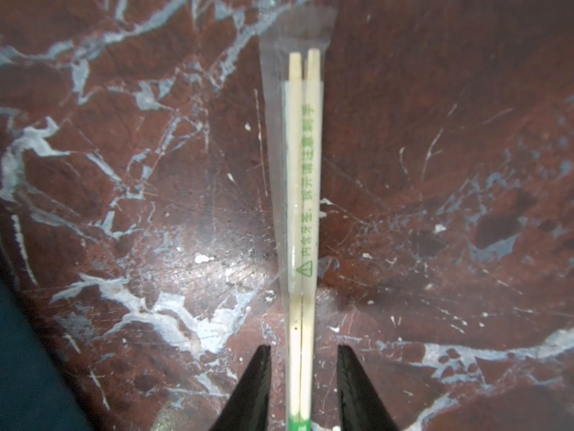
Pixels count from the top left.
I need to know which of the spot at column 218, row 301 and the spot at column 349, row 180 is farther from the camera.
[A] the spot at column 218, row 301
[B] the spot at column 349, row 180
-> [A] the spot at column 218, row 301
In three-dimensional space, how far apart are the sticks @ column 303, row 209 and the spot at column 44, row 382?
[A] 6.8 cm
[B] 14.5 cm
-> [B] 14.5 cm
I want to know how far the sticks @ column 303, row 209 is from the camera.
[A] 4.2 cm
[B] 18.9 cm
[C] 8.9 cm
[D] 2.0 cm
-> [C] 8.9 cm
